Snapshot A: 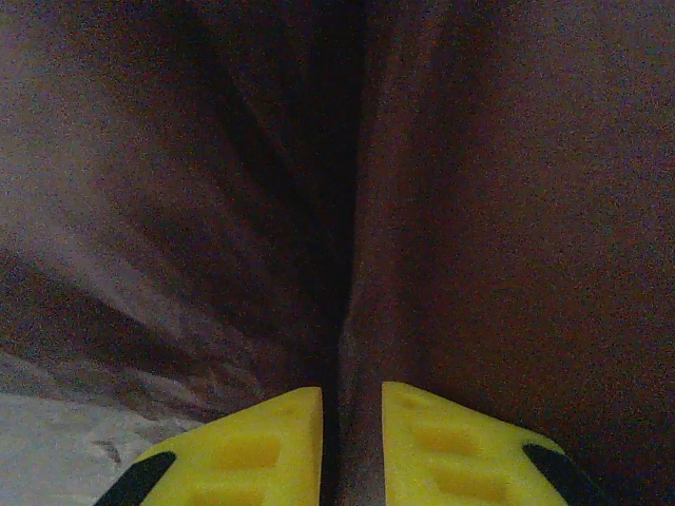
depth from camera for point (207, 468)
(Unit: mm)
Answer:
Point (207, 468) sits about 61 millimetres away.
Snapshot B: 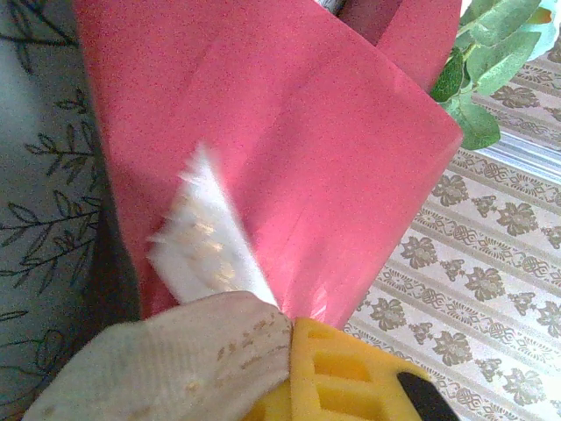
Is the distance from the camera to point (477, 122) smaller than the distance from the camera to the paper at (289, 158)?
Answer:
No.
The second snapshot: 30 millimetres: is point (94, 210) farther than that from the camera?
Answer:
Yes.
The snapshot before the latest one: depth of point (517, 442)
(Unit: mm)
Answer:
I'd estimate 64 millimetres.
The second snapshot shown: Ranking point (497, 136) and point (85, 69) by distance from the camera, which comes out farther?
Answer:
Point (497, 136) is the farther one.
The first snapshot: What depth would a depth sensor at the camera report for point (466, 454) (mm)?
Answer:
Around 70 millimetres.
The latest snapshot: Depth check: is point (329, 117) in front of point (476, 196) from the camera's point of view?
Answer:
Yes.
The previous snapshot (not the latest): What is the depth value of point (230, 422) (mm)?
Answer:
Close to 74 millimetres.
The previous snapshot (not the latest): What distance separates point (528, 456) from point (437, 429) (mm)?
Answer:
I get 16 millimetres.
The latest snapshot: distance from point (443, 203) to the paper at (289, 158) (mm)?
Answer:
Somewhere around 672 millimetres.
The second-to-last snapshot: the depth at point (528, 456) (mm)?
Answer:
The depth is 61 millimetres.
